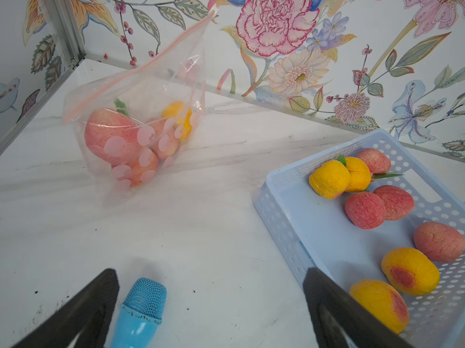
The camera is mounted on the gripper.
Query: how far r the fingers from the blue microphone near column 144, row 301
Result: Roughly 0.157 metres
